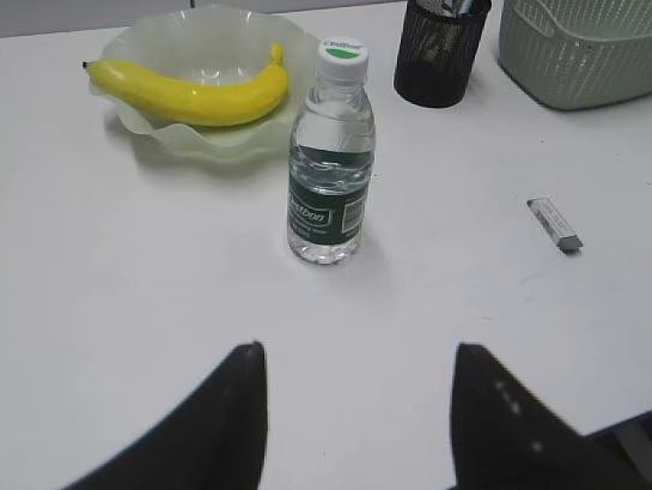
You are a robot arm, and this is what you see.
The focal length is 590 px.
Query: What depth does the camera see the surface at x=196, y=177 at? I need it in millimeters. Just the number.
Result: 509
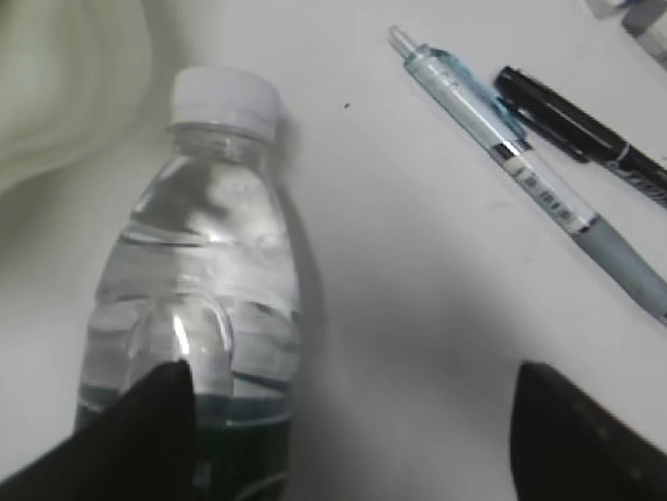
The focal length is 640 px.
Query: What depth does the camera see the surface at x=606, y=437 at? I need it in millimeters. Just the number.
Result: 90
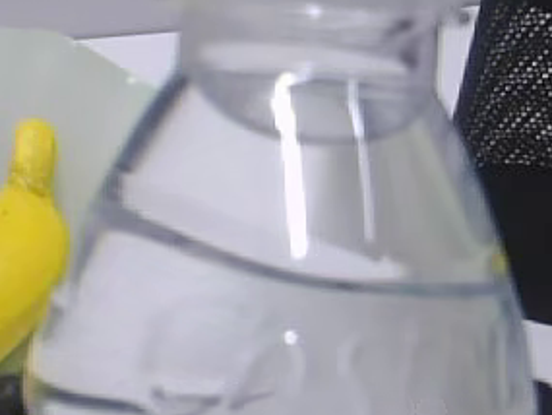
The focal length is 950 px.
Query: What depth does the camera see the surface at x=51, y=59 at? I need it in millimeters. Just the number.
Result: 281
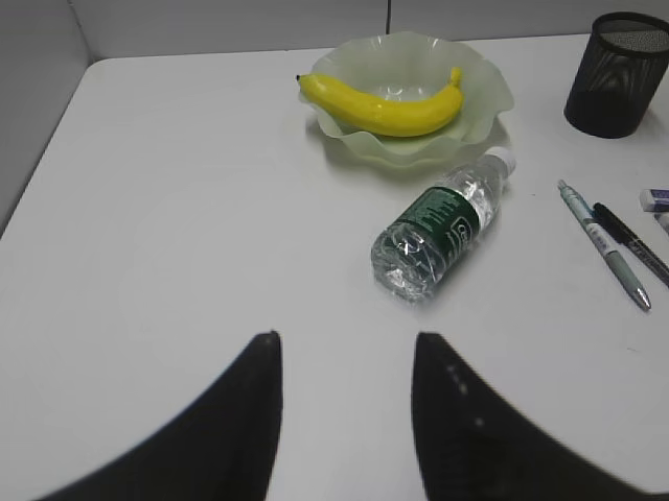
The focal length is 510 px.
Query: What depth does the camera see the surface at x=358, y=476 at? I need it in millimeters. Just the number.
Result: 330
